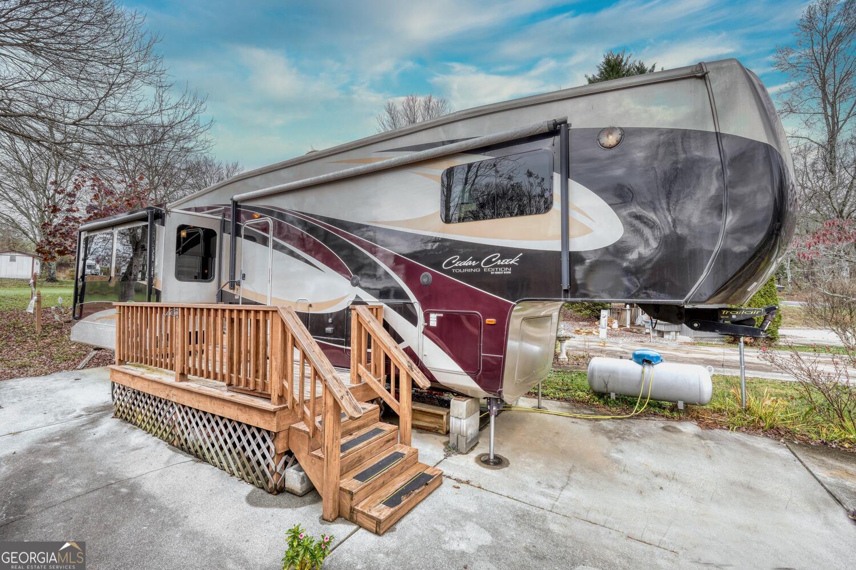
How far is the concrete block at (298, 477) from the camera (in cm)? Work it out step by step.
Opposite edges: (286, 468), (304, 495)
Actual size ≈ 27.0 cm
Size in pixels = sqrt((304 - 286)^2 + (495 - 468)^2) = 32 px
Focal length ≈ 380 px
Depth = focal length * actual size / size in pixels = 380 * 27.0 / 32 = 320.6 cm
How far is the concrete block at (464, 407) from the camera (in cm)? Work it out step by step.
Opposite edges: (449, 407), (479, 407)
Actual size ≈ 31.1 cm
Size in pixels = 479 - 449 = 30 px
Depth = focal length * actual size / size in pixels = 380 * 31.1 / 30 = 393.9 cm
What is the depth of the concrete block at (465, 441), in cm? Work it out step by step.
Opposite edges: (449, 441), (478, 441)
Actual size ≈ 30.8 cm
Size in pixels = 478 - 449 = 29 px
Depth = focal length * actual size / size in pixels = 380 * 30.8 / 29 = 403.6 cm
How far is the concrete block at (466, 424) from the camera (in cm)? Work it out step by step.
Opposite edges: (449, 424), (479, 424)
Actual size ≈ 31.2 cm
Size in pixels = 479 - 449 = 30 px
Depth = focal length * actual size / size in pixels = 380 * 31.2 / 30 = 395.2 cm
